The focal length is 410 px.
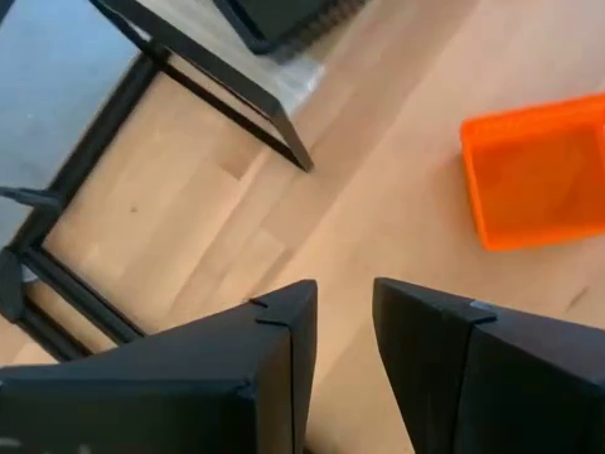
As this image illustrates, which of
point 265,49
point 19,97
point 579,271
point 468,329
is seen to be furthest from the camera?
point 19,97

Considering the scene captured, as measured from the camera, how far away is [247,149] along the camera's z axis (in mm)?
430

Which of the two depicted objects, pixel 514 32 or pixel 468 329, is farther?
pixel 514 32

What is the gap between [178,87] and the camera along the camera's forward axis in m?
0.448

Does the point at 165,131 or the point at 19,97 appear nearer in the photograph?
the point at 165,131

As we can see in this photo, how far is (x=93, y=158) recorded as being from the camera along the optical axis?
1.470ft

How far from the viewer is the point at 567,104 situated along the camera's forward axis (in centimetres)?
33.7

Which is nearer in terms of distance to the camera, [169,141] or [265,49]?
[265,49]

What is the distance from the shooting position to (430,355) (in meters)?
0.076

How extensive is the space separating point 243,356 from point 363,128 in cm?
39.0

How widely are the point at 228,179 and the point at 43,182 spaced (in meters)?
0.208

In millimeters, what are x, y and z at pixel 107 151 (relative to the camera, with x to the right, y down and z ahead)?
(-216, -83, 452)

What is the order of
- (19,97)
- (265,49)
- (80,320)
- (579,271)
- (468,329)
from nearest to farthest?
(468,329)
(265,49)
(579,271)
(80,320)
(19,97)

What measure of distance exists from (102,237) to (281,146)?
0.718 feet

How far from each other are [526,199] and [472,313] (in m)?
0.373

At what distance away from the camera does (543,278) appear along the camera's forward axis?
0.382 meters

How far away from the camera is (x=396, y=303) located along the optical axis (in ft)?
0.294

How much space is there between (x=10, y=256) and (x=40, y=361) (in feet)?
0.381

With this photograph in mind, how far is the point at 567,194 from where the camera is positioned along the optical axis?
1.255ft

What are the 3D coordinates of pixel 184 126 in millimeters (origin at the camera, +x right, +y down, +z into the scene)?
(-127, -108, 442)

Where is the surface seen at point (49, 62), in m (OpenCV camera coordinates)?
(-0.823, -0.536, 1.324)

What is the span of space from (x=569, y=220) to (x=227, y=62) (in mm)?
338

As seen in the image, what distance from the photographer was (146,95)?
0.452 meters
